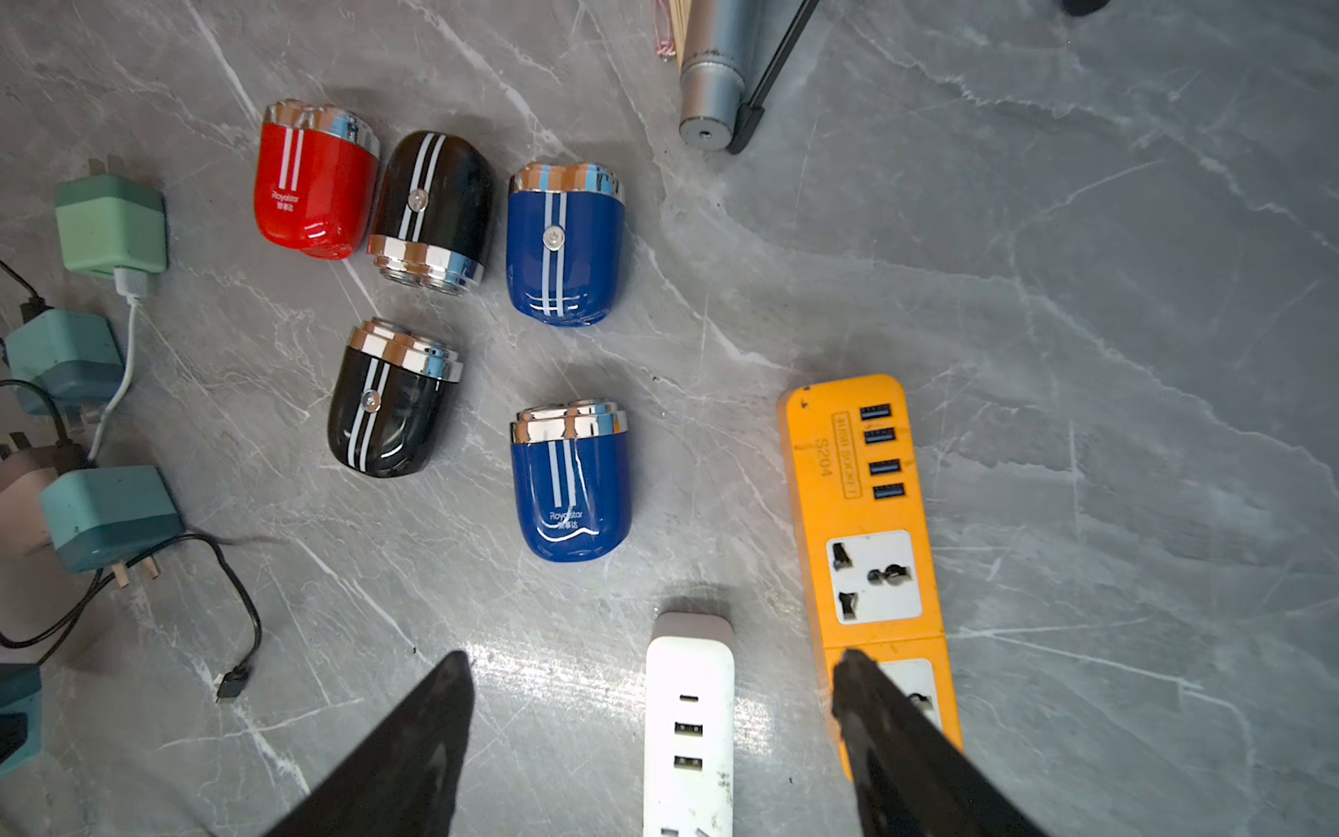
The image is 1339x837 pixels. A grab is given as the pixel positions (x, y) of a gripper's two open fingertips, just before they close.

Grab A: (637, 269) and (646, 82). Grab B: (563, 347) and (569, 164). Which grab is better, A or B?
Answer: B

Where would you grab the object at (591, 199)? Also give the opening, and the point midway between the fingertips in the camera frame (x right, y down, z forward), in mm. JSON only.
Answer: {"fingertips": [[503, 253], [647, 260]], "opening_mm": 76, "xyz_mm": [-41, -72, 239]}

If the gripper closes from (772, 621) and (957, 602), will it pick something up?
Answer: Yes

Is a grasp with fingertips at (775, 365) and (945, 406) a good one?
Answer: No

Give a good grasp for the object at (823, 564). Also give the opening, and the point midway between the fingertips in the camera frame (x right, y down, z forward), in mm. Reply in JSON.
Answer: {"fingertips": [[773, 551], [932, 530]], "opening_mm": 72, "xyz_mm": [92, 58, 220]}

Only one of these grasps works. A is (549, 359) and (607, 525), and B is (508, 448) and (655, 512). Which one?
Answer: B

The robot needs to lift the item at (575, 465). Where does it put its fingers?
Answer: [[509, 483], [655, 474]]

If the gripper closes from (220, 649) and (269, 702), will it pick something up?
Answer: Yes

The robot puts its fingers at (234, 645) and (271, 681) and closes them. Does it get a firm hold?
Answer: Yes

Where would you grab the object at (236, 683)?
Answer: [[227, 654], [264, 692]]

